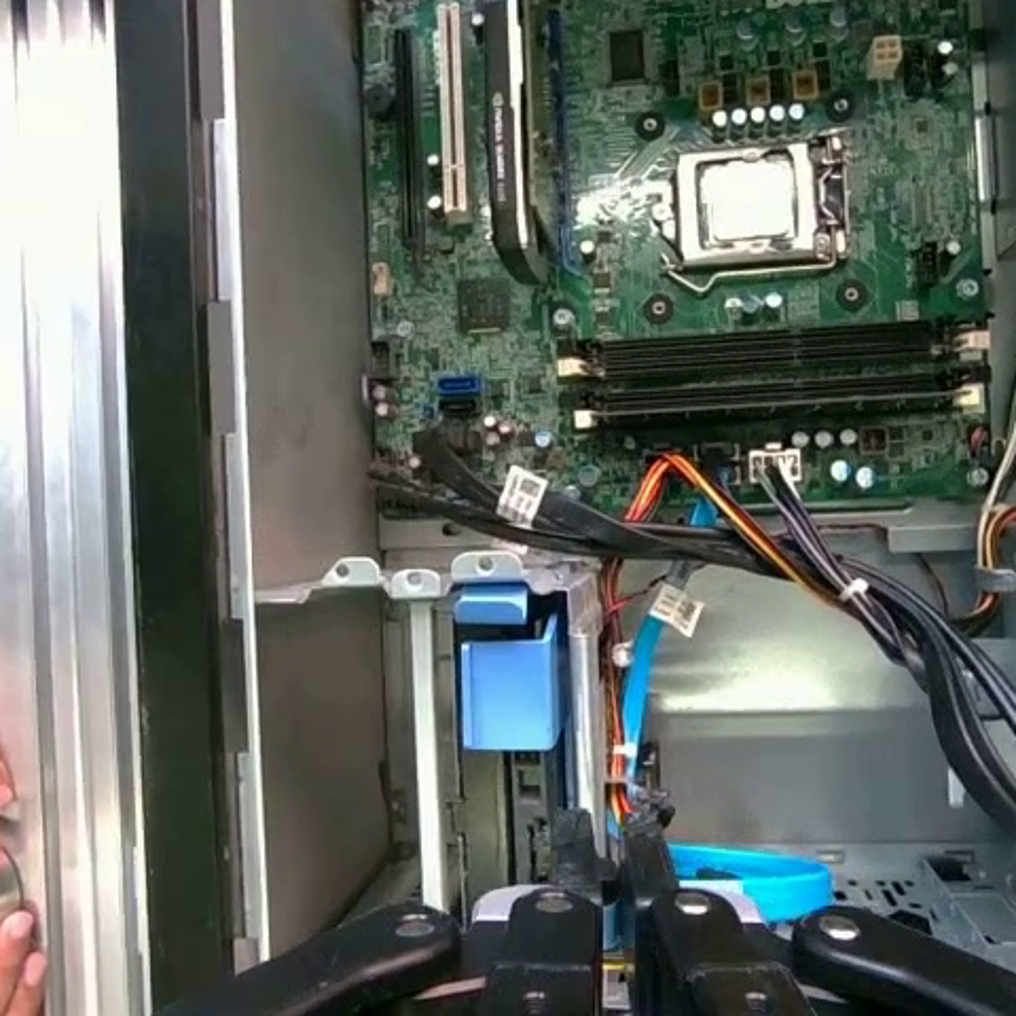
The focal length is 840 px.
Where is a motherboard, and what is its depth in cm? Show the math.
Location: (672, 223)
Opposite edges: (371, 256), (981, 248)
Size in the image = √((981 − 371)² + (256 − 248)²) = 610 px
Actual size ≈ 24.5 cm
Distance = focal length × actual size ÷ size in the image = 840 × 24.5 ÷ 610 = 33.7 cm
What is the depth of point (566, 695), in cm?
21.4
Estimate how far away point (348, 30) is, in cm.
34.9
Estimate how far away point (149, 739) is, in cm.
19.6
